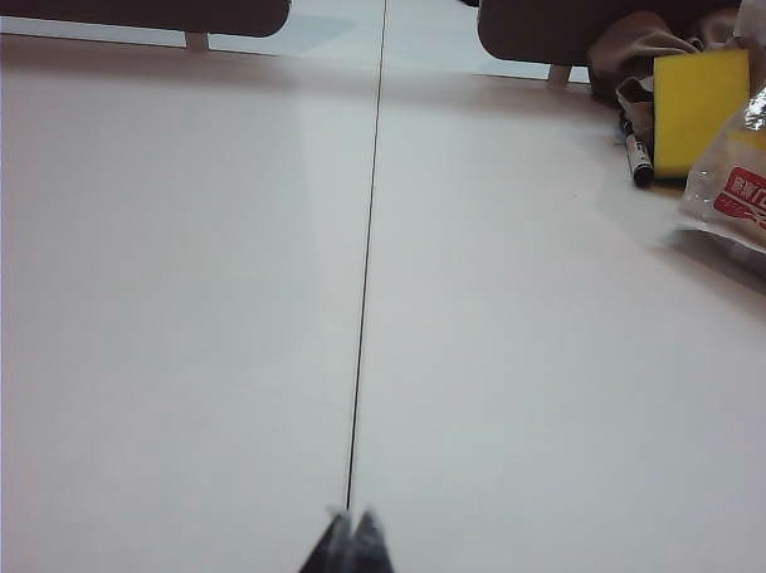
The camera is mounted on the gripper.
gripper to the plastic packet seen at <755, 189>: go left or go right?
right
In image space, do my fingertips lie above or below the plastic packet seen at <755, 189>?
below
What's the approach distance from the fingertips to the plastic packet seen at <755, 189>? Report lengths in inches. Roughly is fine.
11
